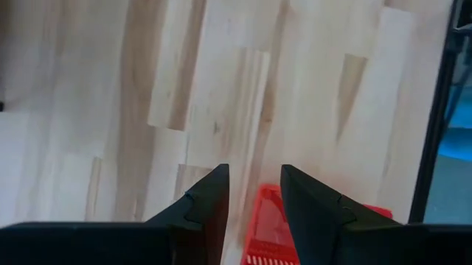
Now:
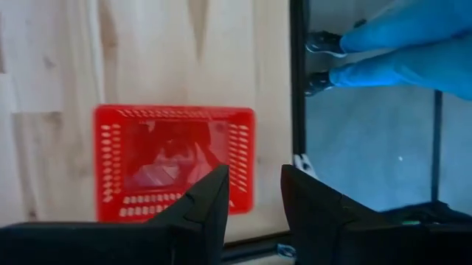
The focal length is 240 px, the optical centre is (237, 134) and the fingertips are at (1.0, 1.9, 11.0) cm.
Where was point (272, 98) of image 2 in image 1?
[397, 188]
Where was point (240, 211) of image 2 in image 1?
out of view
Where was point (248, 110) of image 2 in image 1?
[388, 211]
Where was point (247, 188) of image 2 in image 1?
out of view
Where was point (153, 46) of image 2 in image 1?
[300, 126]
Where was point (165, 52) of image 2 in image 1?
[309, 132]
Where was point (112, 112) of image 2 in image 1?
[271, 190]
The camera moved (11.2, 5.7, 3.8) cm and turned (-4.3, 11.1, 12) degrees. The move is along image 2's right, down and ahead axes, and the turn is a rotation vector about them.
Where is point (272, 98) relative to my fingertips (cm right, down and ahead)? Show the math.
Match in image 1: (397, 188)
Lens distortion: small
Without the rotation = (397, 188) rotated by (4.3, -11.1, -12) degrees = (341, 139)
Parallax in x = 341 - 272 = 69 px
Pixels from centre = 341 - 237 = 104 px
Depth = (focal length × move right - pixels from centre × move ahead) / parallax = (240 × 11.2 - 104 × 3.8) / 69 = (2688 - 395.2) / 69 = 2292.8 / 69 = 33.2 cm
Right of the camera = (x - centre x) × depth / focal length = (272 - 237) × 33.2 / 240 = 4.8 cm
Down from the camera = (y - centre y) × depth / focal length = (98 - 134) × 33.2 / 240 = -5.0 cm
From the fingertips = (right, down, depth) - fingertips = (4.8, -5.0, 33.2) - (1.0, 1.9, 11.0) = (3.8, -6.9, 22.2) cm
If I closed now, would that point be between the fingertips? no
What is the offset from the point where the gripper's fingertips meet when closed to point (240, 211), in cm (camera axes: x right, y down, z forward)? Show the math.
Match in image 1: out of view, so can't triangulate
Depth by eye ≈ 26.7 cm
Right of the camera = (x - centre x) × depth / focal length = (240 - 237) × 26.7 / 240 = 0.3 cm
Down from the camera = (y - centre y) × depth / focal length = (211 - 134) × 26.7 / 240 = 8.6 cm
From the fingertips = (right, down, depth) - fingertips = (0.3, 8.6, 26.7) - (1.0, 1.9, 11.0) = (-0.7, 6.7, 15.7) cm
If I closed now, would that point be between the fingertips? no
